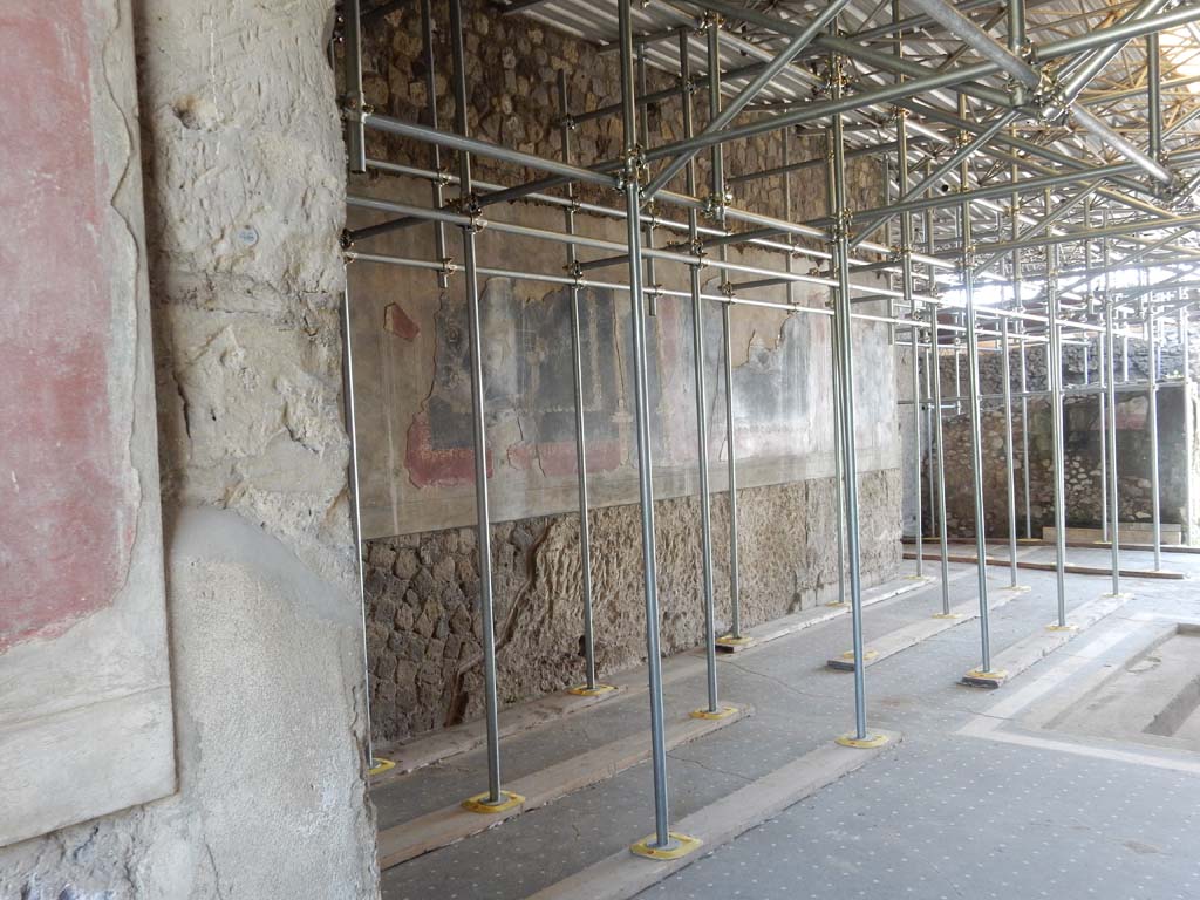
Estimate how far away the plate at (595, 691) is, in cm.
692.1
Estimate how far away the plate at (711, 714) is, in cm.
592.3
